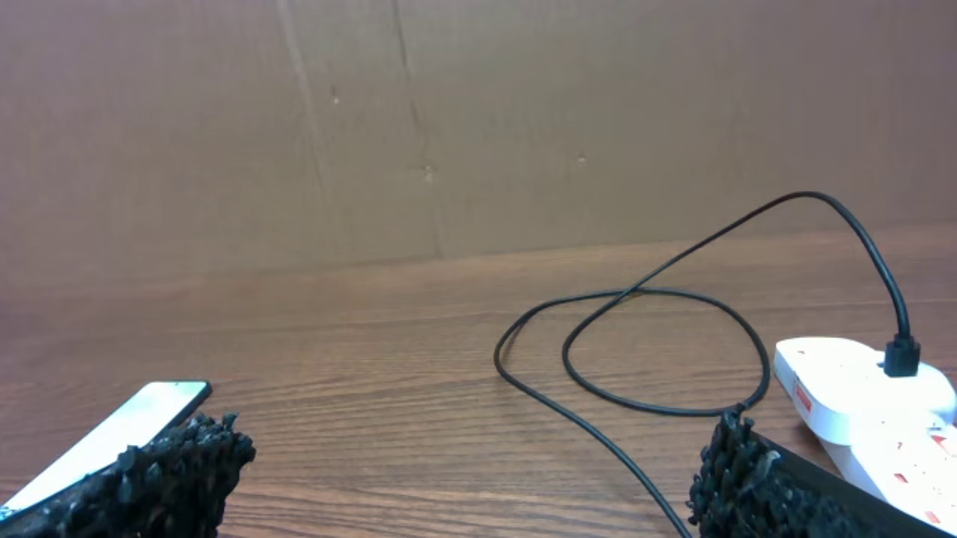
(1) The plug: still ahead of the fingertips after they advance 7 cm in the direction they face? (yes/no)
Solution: Yes.
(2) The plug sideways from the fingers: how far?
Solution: 24.0 cm right.
